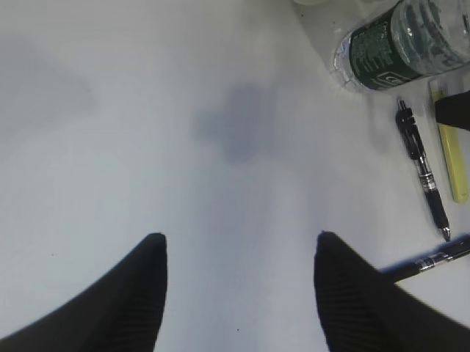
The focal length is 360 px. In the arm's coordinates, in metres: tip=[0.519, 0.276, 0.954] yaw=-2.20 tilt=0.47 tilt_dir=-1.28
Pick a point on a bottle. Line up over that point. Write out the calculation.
Bottle: pixel (418, 39)
Where the gripper would land: (173, 204)
Error right in the image ≈ 0.144 m
Error up in the image ≈ 0.115 m
Image right, in the arm's axes = (cos(yaw), sin(yaw)) = (cos(-2.20), sin(-2.20)) = (-0.589, -0.808)
Image up, in the arm's axes = (-sin(yaw), cos(yaw)) = (0.808, -0.589)
Move = error right × image right + error up × image up = 0.144 × (-0.589, -0.808) + 0.115 × (0.808, -0.589) = (0.008, -0.184) m
Goal = tip + move = (0.519, 0.276) + (0.008, -0.184) = (0.527, 0.092) m
Distance to move = √(0.008² + (-0.184)²) = 0.184 m
Lined up before the move (within 0.02 m)? 0.184 ≥ 0.02, so no
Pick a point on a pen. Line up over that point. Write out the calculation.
Pen: pixel (405, 120)
Where the gripper would land: (173, 204)
Error right in the image ≈ 0.215 m
Error up in the image ≈ 0.076 m
Image right, in the arm's axes = (cos(yaw), sin(yaw)) = (cos(-2.20), sin(-2.20)) = (-0.589, -0.808)
Image up, in the arm's axes = (-sin(yaw), cos(yaw)) = (0.808, -0.589)
Move = error right × image right + error up × image up = 0.215 × (-0.589, -0.808) + 0.076 × (0.808, -0.589) = (-0.065, -0.218) m
Goal = tip + move = (0.519, 0.276) + (-0.065, -0.218) = (0.454, 0.058) m
Distance to move = √((-0.065)² + (-0.218)²) = 0.227 m
Lined up before the move (within 0.02 m)? 0.227 ≥ 0.02, so no
